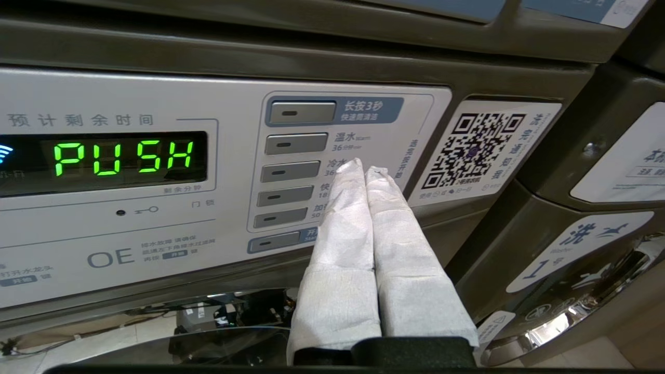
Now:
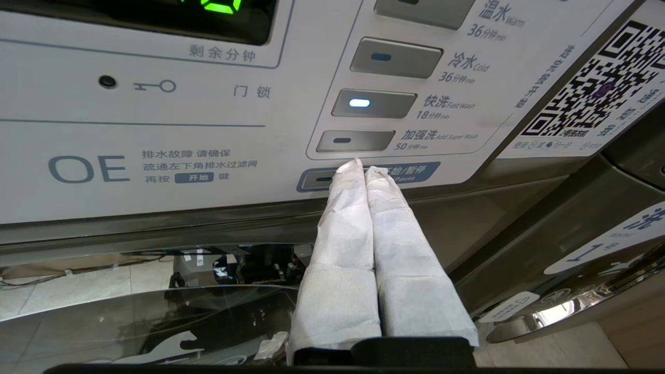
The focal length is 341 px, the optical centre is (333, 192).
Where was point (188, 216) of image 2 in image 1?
[174, 280]
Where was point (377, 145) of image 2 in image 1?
[297, 217]
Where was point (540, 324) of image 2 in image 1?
[536, 343]
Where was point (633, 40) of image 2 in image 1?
[473, 122]
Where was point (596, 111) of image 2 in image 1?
[477, 164]
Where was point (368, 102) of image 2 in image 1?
[279, 195]
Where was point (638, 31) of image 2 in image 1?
[473, 117]
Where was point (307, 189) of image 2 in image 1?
[255, 251]
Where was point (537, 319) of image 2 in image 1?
[531, 339]
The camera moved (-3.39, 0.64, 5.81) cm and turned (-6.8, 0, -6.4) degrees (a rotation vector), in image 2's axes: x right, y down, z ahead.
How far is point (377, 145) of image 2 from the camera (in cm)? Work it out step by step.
In image 1: (297, 217)
Lens distortion: small
Corrected for the turn = (297, 217) rotated by (6.8, 0, 6.4) degrees = (297, 172)
Parallax in x = 297 - 377 = -80 px
Pixels from centre = 297 - 333 = -36 px
Depth = (focal length * move right - pixels from centre * move ahead) / parallax = (341 * (-3.39) - (-36) * 5.81) / (-80) = (-1155.99 - (-209.16)) / (-80) = -946.83 / (-80) = 11.8 cm
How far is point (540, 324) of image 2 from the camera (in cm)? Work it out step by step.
In image 1: (536, 343)
Lens distortion: small
Corrected for the turn = (536, 343) rotated by (6.8, 0, 6.4) degrees = (511, 317)
Parallax in x = 511 - 540 = -29 px
Pixels from centre = 511 - 333 = 178 px
Depth = (focal length * move right - pixels from centre * move ahead) / parallax = (341 * (-3.39) - 178 * 5.81) / (-29) = (-1155.99 - 1034.18) / (-29) = -2190.17 / (-29) = 75.5 cm
